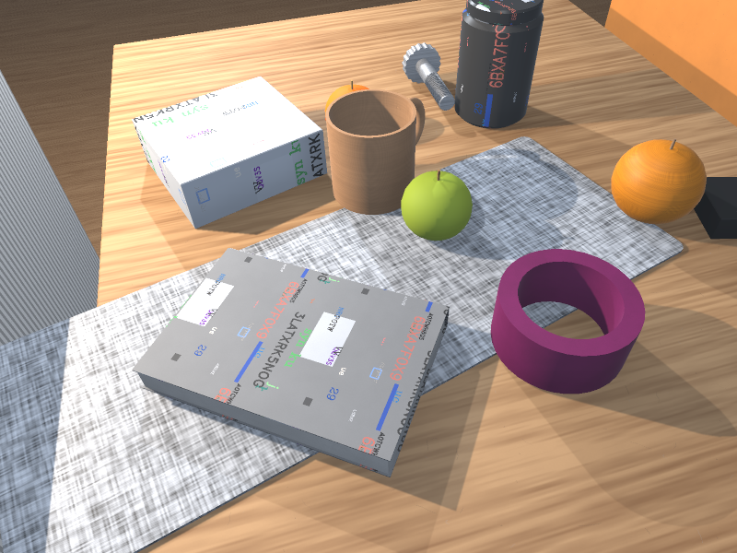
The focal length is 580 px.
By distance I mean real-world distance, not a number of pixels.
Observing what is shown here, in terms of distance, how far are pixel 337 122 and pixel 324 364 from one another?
260mm

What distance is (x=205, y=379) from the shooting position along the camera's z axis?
0.41 meters

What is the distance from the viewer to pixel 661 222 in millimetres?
525

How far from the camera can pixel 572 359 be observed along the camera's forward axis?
39.4 centimetres

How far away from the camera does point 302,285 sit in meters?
0.47

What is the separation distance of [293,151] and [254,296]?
181 millimetres

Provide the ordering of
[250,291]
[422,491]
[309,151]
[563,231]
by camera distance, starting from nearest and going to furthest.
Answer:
[422,491] → [250,291] → [563,231] → [309,151]

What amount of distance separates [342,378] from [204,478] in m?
0.11

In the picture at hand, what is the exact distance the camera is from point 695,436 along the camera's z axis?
1.317 feet

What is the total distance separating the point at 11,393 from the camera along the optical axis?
440mm

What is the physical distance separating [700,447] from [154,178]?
1.847 feet

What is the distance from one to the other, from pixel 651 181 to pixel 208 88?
0.55m

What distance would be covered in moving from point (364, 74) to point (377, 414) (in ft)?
1.73

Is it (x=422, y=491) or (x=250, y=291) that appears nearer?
(x=422, y=491)

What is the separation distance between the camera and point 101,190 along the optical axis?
1715mm

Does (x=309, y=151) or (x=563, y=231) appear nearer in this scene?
(x=563, y=231)

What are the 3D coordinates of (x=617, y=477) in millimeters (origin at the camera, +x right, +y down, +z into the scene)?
(166, 134, 383)

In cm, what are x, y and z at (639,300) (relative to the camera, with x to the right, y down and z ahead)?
(19.9, 1.7, 42.1)

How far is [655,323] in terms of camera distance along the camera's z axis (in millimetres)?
470

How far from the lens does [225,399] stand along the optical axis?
0.40 m

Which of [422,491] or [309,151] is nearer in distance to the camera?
[422,491]

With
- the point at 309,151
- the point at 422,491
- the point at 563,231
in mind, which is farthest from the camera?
the point at 309,151

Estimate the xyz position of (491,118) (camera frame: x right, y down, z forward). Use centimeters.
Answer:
(14.0, -18.0, 65.6)
